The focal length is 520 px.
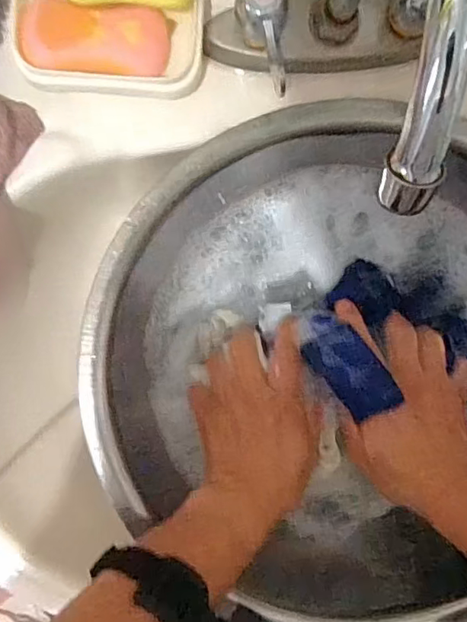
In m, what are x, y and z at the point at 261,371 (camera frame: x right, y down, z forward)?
(0.022, 0.048, 0.414)

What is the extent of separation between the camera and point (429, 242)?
0.445m

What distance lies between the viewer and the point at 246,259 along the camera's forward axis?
18.40 inches

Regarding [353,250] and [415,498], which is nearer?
[415,498]

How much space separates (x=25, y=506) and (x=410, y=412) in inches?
12.63

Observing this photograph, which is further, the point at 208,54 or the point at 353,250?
the point at 353,250

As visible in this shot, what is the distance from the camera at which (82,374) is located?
1.244ft

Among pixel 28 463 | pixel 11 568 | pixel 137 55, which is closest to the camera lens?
pixel 137 55

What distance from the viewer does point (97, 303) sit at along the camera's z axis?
379 mm

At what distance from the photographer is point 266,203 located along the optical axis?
44.9 centimetres

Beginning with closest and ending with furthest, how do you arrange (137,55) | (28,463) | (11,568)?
1. (137,55)
2. (11,568)
3. (28,463)

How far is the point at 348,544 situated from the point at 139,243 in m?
0.305

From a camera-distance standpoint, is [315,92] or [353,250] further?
[353,250]

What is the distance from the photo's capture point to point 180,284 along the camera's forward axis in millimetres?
466

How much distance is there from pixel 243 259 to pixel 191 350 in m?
0.094

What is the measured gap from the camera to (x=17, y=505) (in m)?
0.432

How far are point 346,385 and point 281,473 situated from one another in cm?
8.0

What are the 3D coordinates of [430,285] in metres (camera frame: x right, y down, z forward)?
(0.166, -0.021, 0.446)

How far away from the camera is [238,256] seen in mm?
468

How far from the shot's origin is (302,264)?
45.2 cm

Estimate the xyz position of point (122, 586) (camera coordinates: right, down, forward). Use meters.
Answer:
(-0.062, 0.153, 0.292)

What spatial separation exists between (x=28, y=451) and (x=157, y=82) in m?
0.320

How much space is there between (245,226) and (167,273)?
0.262 ft
